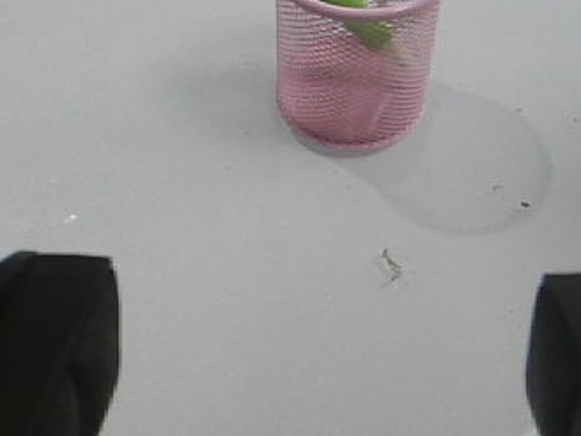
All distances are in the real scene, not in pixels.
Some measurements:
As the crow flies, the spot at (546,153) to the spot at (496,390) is 133 millimeters.
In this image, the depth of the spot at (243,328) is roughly 390 millimeters.
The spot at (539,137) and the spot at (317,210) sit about 125 millimeters from each other.
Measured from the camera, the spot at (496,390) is 370 millimeters away.
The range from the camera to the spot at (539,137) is 446 millimeters.
